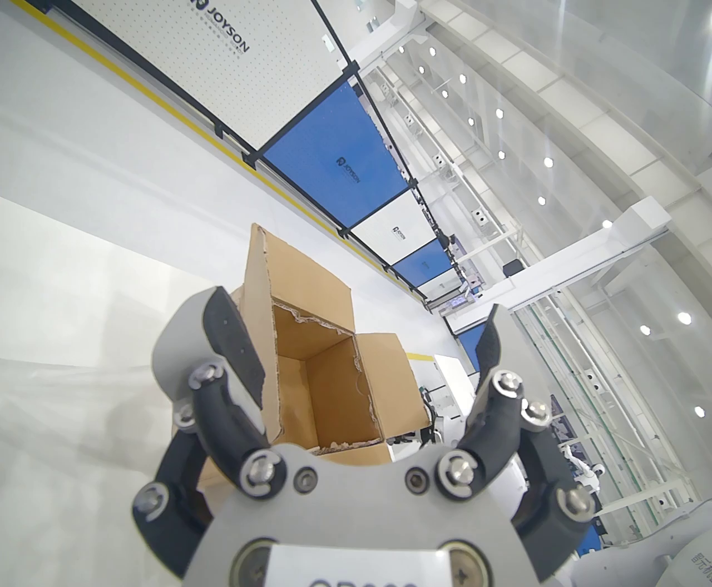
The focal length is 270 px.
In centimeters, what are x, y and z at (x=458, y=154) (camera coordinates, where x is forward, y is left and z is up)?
(702.3, -266.3, 374.8)

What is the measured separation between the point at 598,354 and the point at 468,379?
18.756 ft

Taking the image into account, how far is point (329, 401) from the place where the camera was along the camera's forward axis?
1.861 ft

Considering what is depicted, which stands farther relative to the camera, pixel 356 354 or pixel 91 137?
pixel 91 137

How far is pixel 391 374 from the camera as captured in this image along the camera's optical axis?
0.587 m

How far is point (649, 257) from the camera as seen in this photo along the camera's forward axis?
174.49 inches

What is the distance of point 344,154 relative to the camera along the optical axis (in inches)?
96.88

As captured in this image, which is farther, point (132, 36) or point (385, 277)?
point (385, 277)

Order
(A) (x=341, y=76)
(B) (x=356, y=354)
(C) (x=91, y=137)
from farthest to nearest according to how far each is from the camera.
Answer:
(A) (x=341, y=76) > (C) (x=91, y=137) > (B) (x=356, y=354)

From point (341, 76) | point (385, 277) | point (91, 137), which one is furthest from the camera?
point (385, 277)

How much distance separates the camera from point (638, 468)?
4960 millimetres

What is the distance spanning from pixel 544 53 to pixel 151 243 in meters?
7.366

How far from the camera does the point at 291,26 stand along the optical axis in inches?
61.90

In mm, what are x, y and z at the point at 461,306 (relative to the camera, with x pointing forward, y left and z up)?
(6003, -2327, -266)

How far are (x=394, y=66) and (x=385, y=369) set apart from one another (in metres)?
8.982

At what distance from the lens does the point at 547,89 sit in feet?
15.987

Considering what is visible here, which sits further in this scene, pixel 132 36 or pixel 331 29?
pixel 331 29

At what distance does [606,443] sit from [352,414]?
7.924 metres

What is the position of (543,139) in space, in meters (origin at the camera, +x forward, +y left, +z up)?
(5.380, -3.882, 3.284)

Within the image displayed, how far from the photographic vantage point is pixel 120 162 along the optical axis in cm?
118.9

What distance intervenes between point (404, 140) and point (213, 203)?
643.1cm

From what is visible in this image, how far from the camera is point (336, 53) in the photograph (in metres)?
1.869

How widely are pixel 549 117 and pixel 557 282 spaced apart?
336.3 cm
